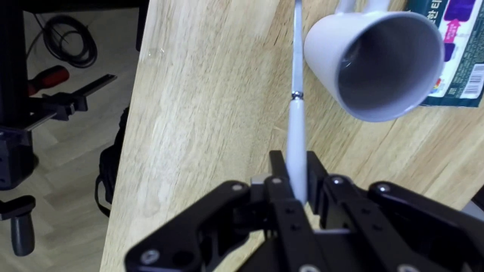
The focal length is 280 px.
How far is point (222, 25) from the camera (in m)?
0.32
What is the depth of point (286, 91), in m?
0.35
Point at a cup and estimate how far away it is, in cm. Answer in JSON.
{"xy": [373, 49], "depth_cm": 28.3}
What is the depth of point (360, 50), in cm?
30.9
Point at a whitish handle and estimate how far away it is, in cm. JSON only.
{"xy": [296, 159], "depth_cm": 15.5}
